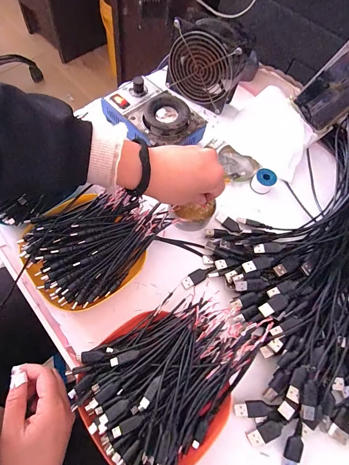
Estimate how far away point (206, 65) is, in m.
0.426
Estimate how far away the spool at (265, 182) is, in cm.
41.5
